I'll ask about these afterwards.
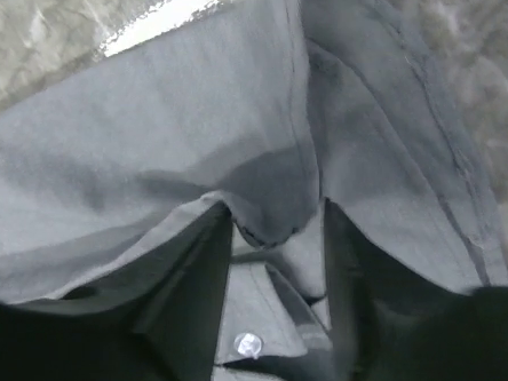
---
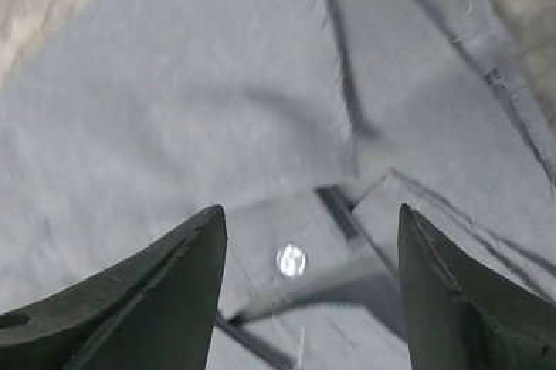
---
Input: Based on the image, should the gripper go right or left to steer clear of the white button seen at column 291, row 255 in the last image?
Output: right
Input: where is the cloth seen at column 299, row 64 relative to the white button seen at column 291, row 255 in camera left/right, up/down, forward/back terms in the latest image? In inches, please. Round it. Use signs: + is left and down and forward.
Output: (0, -3, -1)
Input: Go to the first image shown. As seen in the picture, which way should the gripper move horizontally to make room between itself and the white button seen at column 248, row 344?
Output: right
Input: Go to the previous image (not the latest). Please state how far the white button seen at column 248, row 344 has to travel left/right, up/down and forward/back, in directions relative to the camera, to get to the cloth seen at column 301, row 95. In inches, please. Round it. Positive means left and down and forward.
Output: (-1, -4, -2)
